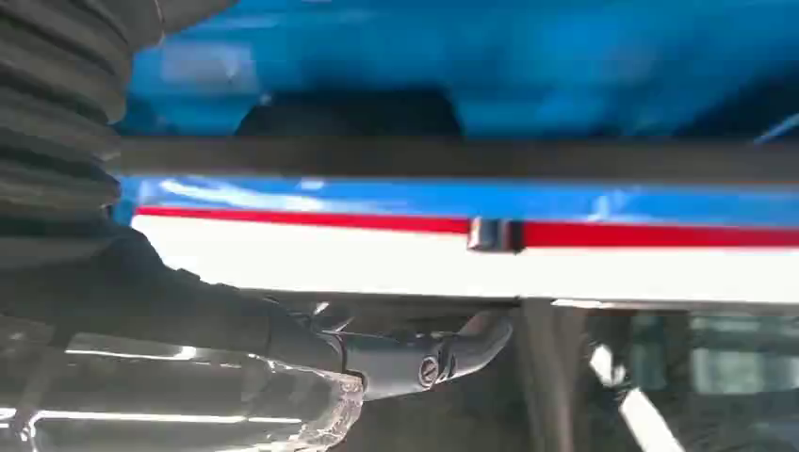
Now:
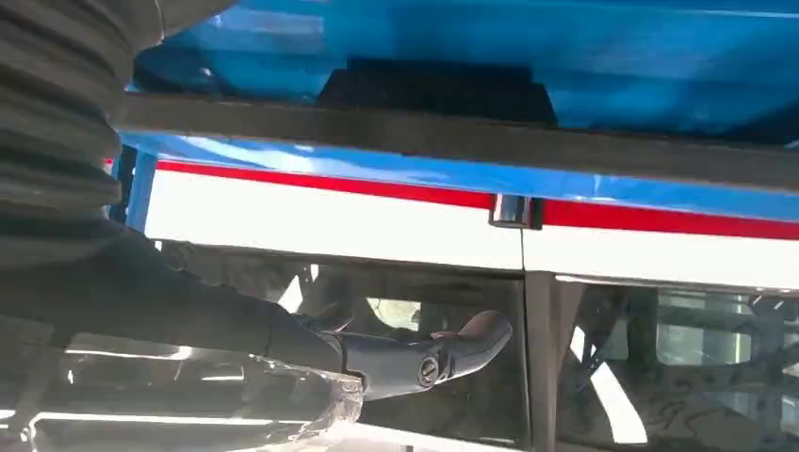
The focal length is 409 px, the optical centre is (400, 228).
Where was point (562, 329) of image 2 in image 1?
[568, 357]
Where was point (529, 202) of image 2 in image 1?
[506, 226]
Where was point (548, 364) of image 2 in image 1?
[558, 394]
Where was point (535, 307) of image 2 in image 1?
[536, 336]
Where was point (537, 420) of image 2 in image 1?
out of view
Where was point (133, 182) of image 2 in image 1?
hidden
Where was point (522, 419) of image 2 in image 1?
out of view
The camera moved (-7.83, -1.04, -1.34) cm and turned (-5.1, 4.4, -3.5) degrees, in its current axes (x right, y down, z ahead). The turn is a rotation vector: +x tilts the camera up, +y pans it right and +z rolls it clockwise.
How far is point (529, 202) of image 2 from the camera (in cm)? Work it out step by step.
Match in image 1: (506, 226)
Lens distortion: small
With the camera's turn undone = (506, 226) rotated by (5.1, -4.4, 3.5) degrees = (474, 195)
Parallax in x = 474 - 529 = -55 px
Pixels from centre = 474 - 400 = 74 px
Depth = (focal length × move right - pixels from centre × move ahead) / parallax = (409 × (-7.83) - 74 × (-1.34)) / (-55) = (-3202.47 - (-99.16)) / (-55) = -3103.31 / (-55) = 56.4 cm
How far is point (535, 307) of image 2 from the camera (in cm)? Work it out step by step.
Match in image 1: (536, 336)
Lens distortion: small
With the camera's turn undone = (536, 336) rotated by (5.1, -4.4, 3.5) degrees = (494, 303)
Parallax in x = 494 - 535 = -41 px
Pixels from centre = 494 - 400 = 94 px
Depth = (focal length × move right - pixels from centre × move ahead) / parallax = (409 × (-7.83) - 94 × (-1.34)) / (-41) = (-3202.47 - (-125.96)) / (-41) = -3076.51 / (-41) = 75.0 cm
